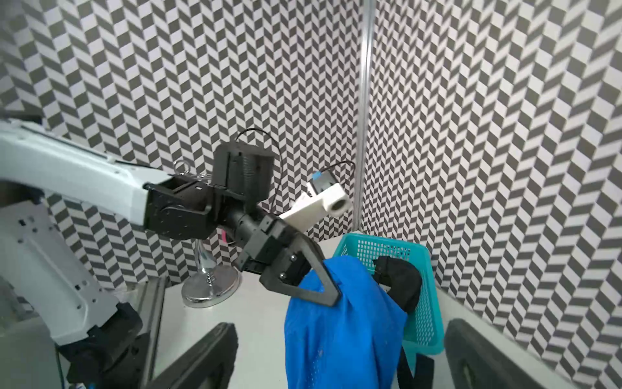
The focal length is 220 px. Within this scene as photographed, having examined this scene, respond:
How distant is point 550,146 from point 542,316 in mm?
321

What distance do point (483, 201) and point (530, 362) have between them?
0.328 m

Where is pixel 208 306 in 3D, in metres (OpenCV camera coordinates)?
(-0.289, 0.259, 0.566)

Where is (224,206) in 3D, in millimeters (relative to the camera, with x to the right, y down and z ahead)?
(-112, 7, 256)

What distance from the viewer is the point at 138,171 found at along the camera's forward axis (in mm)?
255

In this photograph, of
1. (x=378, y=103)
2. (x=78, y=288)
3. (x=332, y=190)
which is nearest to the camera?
(x=332, y=190)

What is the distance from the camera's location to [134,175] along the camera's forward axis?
0.242 m

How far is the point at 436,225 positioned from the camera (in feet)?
2.041

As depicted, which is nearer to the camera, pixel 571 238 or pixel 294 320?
pixel 294 320

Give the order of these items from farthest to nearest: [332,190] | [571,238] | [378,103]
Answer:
[378,103] > [571,238] > [332,190]

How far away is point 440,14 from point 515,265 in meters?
0.557

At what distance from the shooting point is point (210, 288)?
606mm

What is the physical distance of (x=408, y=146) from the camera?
0.660 metres

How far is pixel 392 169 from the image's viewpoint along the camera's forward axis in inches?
29.03

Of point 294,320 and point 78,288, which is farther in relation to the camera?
point 78,288

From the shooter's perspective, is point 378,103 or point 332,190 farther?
point 378,103

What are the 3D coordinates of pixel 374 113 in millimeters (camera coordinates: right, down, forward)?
(192, -281, 759)

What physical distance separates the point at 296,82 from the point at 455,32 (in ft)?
1.397

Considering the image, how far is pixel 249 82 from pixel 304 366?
64.7 centimetres

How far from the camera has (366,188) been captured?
870mm

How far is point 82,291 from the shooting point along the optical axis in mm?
313

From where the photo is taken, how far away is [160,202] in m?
0.236

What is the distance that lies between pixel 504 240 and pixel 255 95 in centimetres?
72.0
